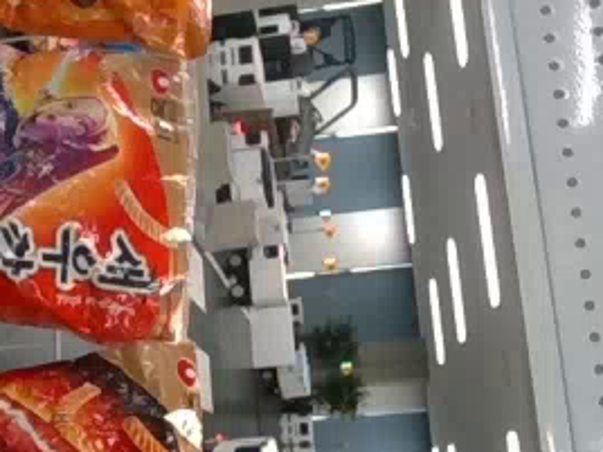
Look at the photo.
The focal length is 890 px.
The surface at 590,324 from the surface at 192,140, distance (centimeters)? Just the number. 22.0
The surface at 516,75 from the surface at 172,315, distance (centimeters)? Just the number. 22.0
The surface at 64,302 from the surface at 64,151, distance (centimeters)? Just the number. 7.3
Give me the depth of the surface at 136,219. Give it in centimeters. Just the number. 43.4
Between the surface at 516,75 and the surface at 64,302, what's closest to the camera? surface at 64,302
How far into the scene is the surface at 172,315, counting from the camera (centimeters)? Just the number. 44.4
